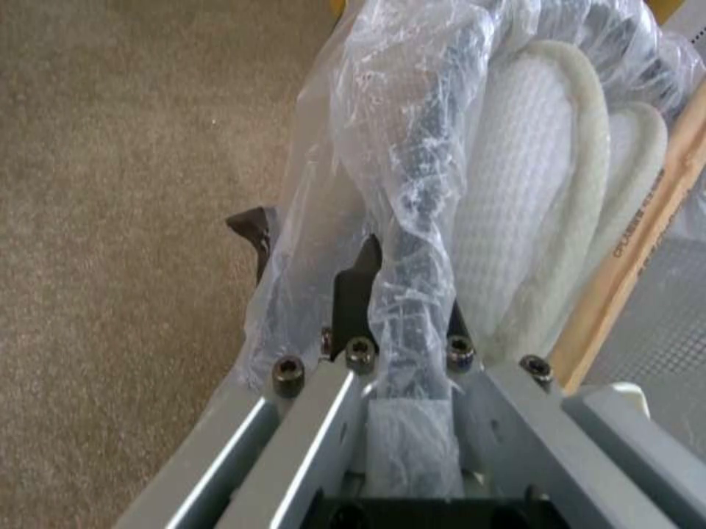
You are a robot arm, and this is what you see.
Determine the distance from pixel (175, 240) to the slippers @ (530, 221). 360 mm.
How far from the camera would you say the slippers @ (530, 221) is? 143 mm.
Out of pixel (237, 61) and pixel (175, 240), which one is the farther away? Pixel (237, 61).
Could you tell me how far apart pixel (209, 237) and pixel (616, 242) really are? 376 mm.
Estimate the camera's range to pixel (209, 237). 409 mm.
